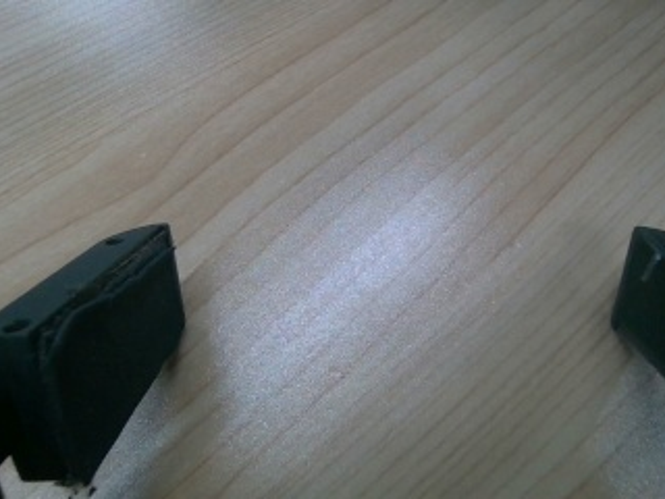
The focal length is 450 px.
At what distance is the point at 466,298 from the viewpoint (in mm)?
99

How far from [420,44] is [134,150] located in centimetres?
8.4

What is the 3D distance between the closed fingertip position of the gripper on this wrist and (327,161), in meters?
0.03

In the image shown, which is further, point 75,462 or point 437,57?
point 437,57

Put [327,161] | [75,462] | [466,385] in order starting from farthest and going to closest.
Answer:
1. [327,161]
2. [466,385]
3. [75,462]

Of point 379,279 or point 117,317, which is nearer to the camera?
point 117,317

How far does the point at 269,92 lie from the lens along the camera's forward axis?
12.4 centimetres

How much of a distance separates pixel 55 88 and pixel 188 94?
0.119 feet

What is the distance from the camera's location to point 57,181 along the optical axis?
0.382 ft

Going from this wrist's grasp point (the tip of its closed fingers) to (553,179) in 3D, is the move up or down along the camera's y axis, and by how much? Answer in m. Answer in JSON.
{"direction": "up", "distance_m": 0.020}

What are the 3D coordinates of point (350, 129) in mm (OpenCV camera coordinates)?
(5, -31, 118)

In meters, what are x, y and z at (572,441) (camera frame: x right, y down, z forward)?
(0.048, 0.039, 0.087)

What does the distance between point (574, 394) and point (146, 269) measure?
0.284 ft

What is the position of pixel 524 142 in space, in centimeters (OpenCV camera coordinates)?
(5.0, -2.8, 11.4)

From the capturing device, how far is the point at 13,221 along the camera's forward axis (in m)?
0.11

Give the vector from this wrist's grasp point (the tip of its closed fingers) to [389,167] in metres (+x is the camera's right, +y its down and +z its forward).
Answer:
(-0.005, -0.023, 0.003)

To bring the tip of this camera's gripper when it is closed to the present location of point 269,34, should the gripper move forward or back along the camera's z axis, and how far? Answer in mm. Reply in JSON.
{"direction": "forward", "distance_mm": 22}

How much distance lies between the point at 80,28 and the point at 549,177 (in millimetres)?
138

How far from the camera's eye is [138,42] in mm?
133

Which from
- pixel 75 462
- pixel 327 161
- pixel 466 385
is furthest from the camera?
pixel 327 161

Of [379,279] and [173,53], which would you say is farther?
[173,53]

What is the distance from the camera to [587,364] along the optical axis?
0.09 m

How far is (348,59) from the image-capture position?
127 millimetres

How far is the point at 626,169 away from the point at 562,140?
0.02 meters

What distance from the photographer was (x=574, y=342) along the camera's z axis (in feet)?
0.31

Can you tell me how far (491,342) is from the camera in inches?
3.75

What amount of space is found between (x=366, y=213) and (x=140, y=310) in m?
0.06
